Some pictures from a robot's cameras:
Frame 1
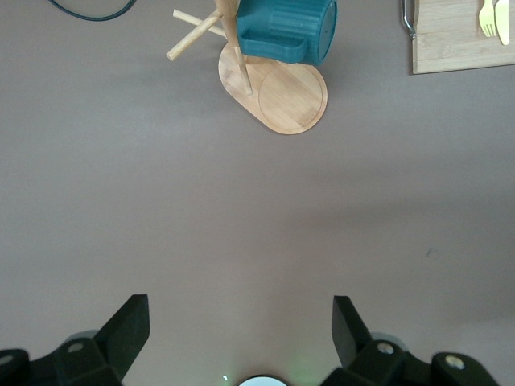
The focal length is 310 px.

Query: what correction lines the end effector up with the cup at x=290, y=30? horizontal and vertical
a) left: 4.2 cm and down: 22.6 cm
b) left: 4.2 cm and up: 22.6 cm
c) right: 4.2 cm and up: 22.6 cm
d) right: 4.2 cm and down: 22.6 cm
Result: c
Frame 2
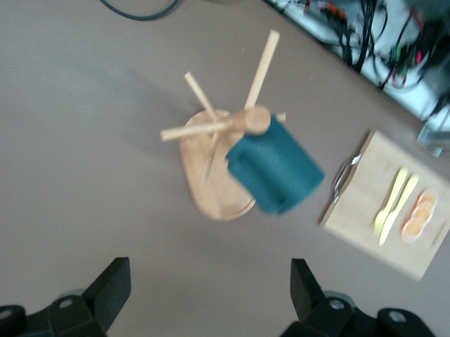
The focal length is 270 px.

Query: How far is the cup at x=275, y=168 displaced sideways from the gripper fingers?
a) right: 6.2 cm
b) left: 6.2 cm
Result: a
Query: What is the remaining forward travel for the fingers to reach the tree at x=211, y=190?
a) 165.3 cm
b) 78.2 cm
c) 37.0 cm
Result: c
